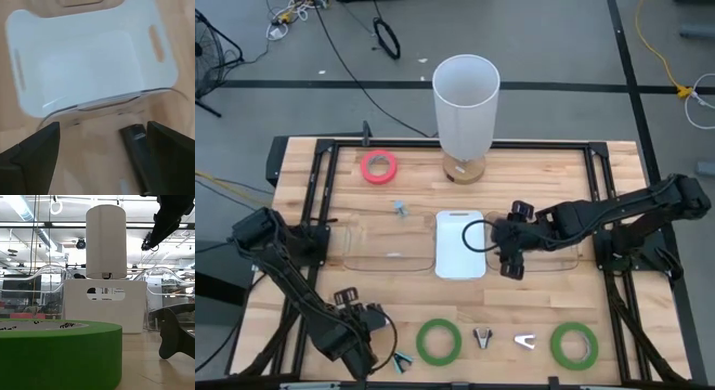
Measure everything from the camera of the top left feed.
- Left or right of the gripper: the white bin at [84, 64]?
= left
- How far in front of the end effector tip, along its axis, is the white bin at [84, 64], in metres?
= 0.195
